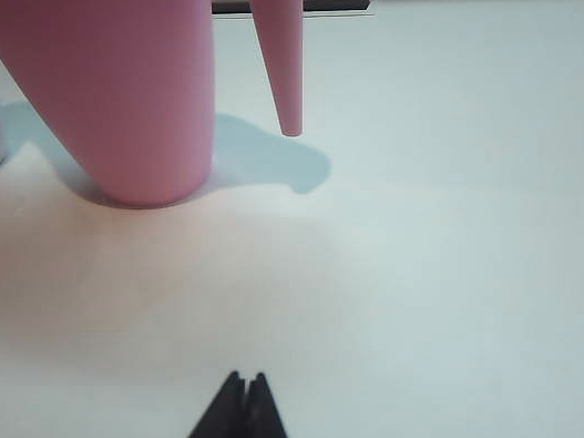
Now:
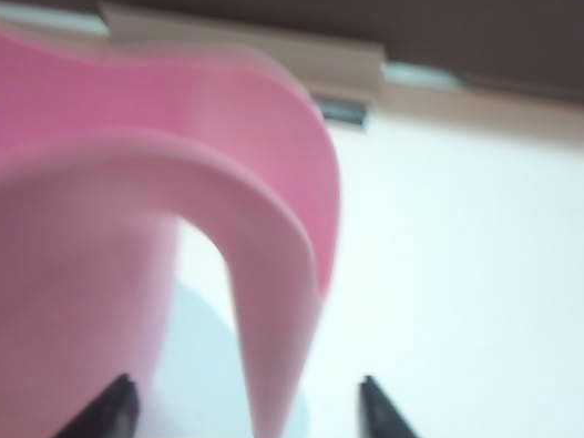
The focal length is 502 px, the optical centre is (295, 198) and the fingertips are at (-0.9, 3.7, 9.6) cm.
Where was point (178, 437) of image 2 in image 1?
[233, 183]
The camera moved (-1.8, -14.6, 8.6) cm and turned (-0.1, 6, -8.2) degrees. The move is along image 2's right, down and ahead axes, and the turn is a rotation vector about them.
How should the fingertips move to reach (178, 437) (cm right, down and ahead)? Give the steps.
Same point in image 1: (233, 183)
Lens distortion: small
Without the rotation = (233, 183) rotated by (0.1, -6, 8.2) degrees = (182, 169)
Parallax in y = 169 − 437 = -268 px
Pixels from centre = 169 − 198 = -29 px
Depth = (focal length × move down − pixels from centre × move ahead) ÷ parallax = (502 × (-14.6) − (-29) × 8.6) ÷ (-268) = (-7329.2 − (-249.4)) ÷ (-268) = -7079.8 ÷ (-268) = 26.4 cm
Right of the camera = (x − centre x) × depth ÷ focal length = (178 − 295) × 26.4 ÷ 502 = -6.2 cm
Down from the camera = (y − centre y) × depth ÷ focal length = (437 − 198) × 26.4 ÷ 502 = 12.6 cm
Offset = (right, down, depth) − fingertips = (-6.2, 12.6, 26.4) − (-0.9, 3.7, 9.6) = (-5.3, 8.9, 16.8) cm
If I closed now, would that point be between the fingertips? no
